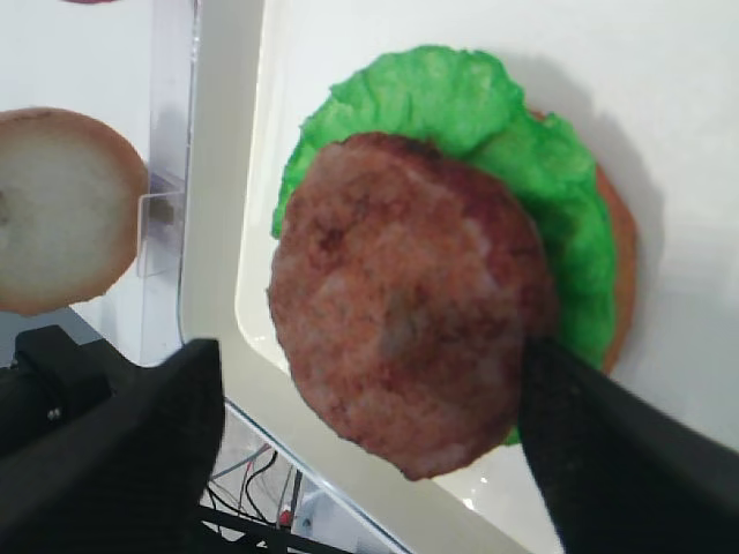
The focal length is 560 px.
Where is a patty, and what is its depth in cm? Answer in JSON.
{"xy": [411, 287], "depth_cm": 14.0}
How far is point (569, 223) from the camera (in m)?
0.136
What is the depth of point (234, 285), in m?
0.271
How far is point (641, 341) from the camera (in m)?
0.154
